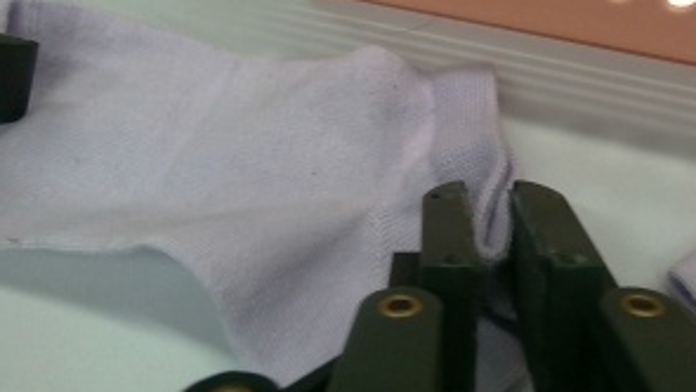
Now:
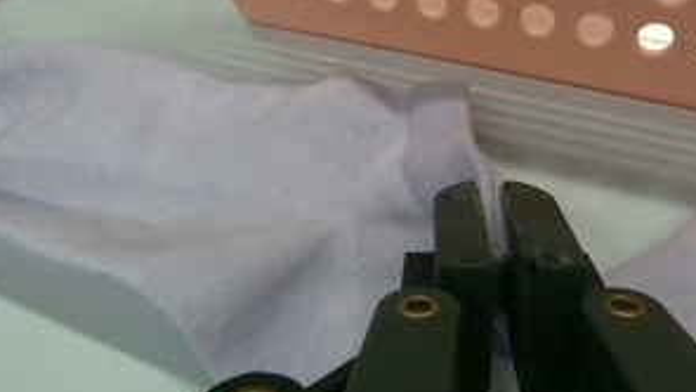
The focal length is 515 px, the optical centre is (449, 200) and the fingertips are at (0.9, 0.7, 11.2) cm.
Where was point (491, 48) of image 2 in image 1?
[539, 12]
